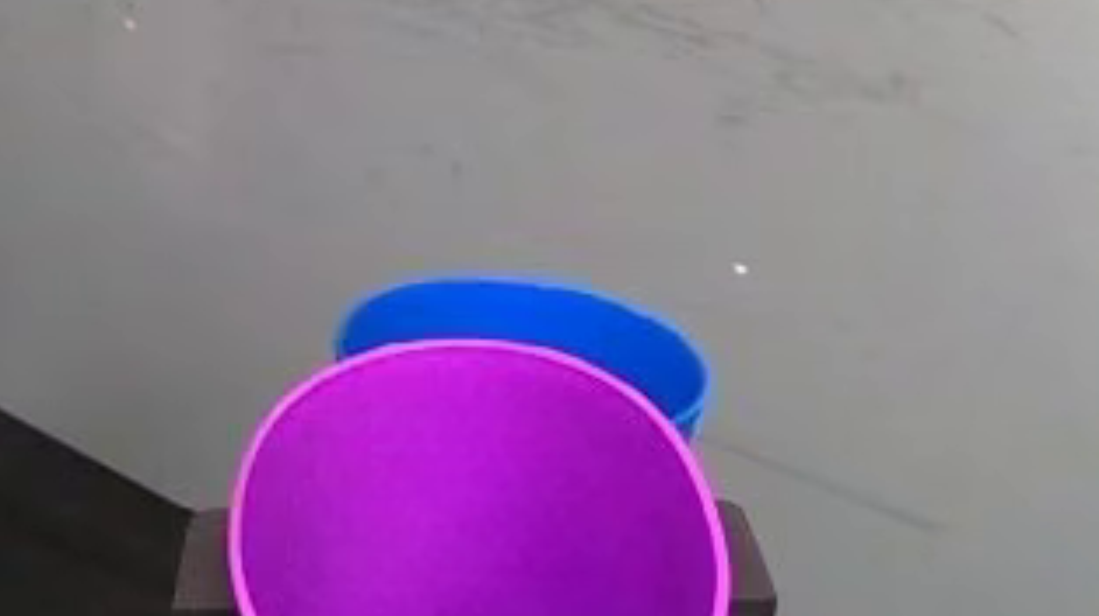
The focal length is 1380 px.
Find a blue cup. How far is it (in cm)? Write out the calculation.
Pixel: (596, 327)
Endpoints: (364, 299), (708, 379)
Apparent size = √((708 − 364)² + (379 − 299)²) = 353 px
Real size ≈ 6.3 cm
Depth = focal length × real size ÷ apparent size = 1380 × 6.3 ÷ 353 = 24.6 cm
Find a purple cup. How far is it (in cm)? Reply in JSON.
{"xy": [481, 572], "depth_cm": 17.2}
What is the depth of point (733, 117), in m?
0.63
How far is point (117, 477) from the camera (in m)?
0.51
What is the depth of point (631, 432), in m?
0.16
